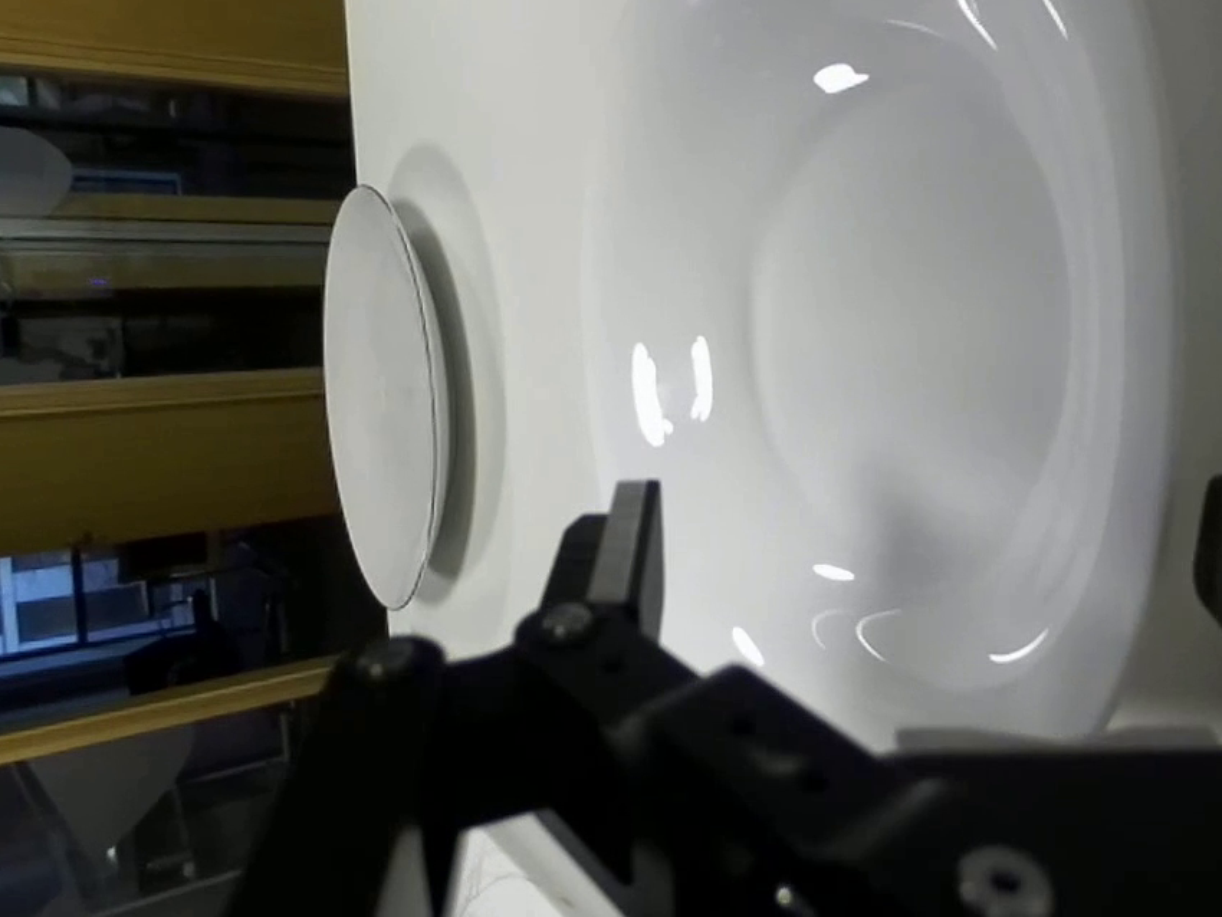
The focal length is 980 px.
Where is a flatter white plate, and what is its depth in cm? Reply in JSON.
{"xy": [383, 332], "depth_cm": 62.2}
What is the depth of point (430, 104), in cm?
55.6
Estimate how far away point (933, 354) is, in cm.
23.8
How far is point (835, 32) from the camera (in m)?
0.24
